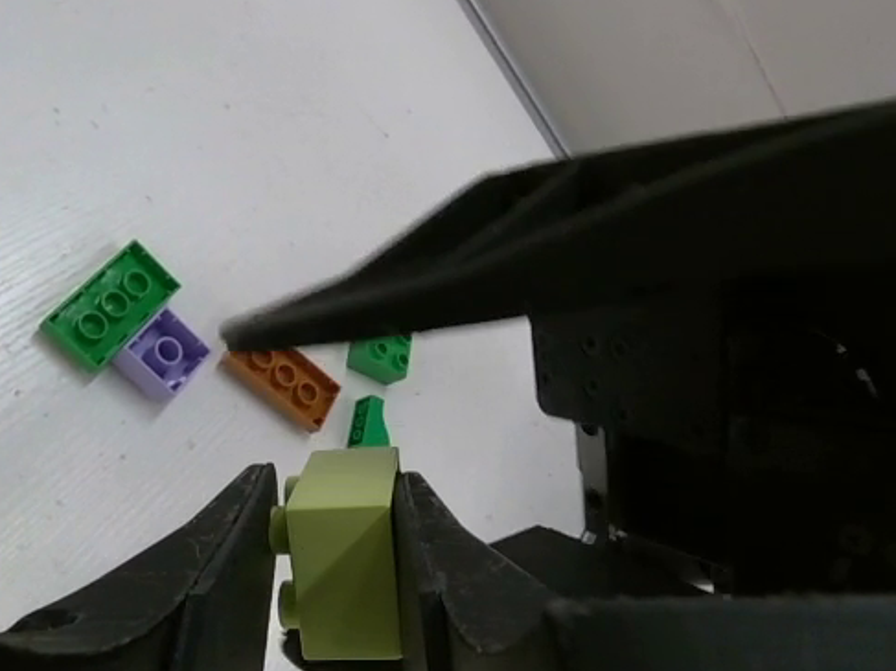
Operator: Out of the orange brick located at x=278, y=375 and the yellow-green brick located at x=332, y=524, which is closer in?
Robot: the yellow-green brick
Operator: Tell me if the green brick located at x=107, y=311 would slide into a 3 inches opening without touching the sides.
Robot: yep
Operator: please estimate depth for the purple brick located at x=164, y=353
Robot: about 13.5 inches
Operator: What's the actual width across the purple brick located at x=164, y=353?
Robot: about 1.4 inches
